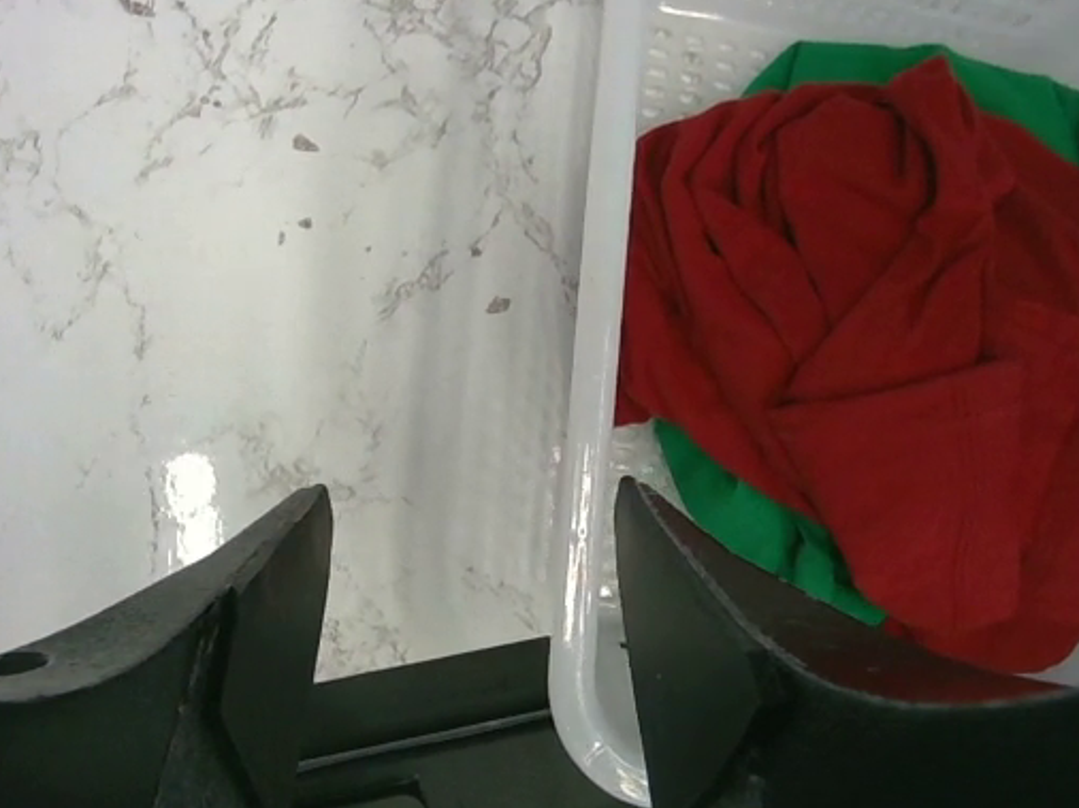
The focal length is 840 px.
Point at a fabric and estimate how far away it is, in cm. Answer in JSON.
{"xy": [886, 303], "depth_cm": 28.4}
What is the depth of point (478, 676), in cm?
33.9
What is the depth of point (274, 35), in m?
0.35
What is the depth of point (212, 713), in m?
0.09
